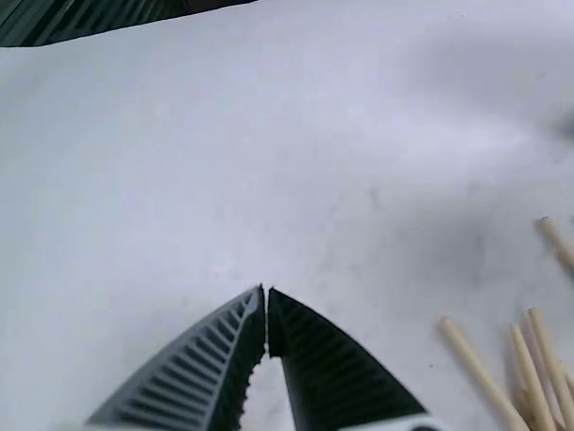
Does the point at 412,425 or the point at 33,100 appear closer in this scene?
the point at 412,425

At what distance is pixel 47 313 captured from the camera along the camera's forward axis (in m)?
0.250

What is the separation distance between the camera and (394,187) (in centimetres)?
24.1

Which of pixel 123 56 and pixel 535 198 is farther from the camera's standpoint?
pixel 123 56

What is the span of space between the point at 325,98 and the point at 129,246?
0.163 meters

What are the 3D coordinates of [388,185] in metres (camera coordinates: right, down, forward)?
(0.058, -0.017, 0.243)

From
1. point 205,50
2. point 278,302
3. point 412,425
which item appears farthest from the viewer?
point 205,50

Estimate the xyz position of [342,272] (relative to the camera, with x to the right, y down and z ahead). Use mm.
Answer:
(28, 29, 219)

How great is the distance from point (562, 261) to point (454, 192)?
0.060 m

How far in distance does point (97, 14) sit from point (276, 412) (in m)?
0.619

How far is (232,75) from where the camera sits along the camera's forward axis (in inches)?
13.36

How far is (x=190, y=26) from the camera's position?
39.5 centimetres

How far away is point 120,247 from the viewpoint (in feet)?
0.867

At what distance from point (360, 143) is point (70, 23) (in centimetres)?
48.3

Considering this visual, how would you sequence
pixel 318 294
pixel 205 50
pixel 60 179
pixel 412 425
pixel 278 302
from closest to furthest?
pixel 412 425
pixel 278 302
pixel 318 294
pixel 60 179
pixel 205 50

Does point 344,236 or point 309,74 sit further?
point 309,74

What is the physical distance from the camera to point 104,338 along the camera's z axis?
0.756ft

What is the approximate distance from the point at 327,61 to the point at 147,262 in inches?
7.63

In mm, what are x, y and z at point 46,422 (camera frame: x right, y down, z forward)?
(-120, 103, 212)

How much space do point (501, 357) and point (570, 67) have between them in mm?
190

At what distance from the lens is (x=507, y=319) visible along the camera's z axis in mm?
187

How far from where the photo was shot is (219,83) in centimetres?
33.7

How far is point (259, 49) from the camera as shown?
35.1 cm
